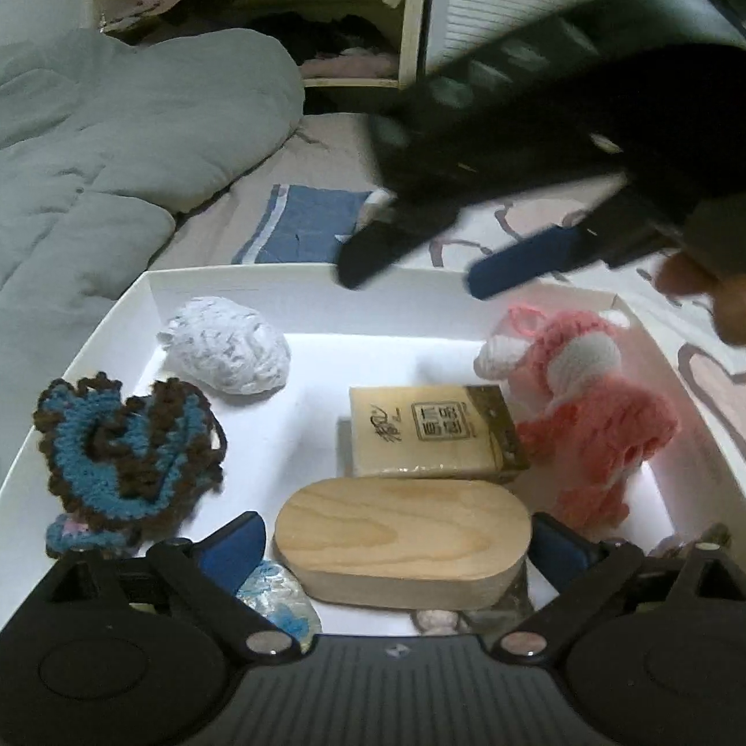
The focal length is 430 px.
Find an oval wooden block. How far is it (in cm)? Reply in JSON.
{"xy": [360, 541], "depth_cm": 12.9}
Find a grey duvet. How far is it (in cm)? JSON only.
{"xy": [74, 148], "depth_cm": 23.9}
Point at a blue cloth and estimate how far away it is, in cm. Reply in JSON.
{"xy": [305, 226], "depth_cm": 37.0}
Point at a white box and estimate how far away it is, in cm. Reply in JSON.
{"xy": [414, 327], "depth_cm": 26.1}
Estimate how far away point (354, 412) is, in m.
0.183
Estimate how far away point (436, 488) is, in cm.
14.0
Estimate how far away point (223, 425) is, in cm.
20.5
